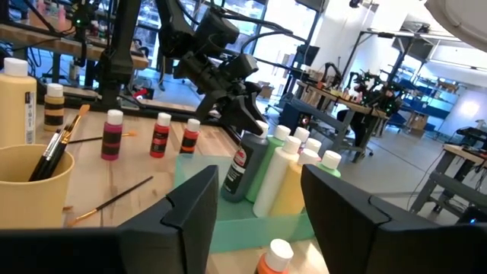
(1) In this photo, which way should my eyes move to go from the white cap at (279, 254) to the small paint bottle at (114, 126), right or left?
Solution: left
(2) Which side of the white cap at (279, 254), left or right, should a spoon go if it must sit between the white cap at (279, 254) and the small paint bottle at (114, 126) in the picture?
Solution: left
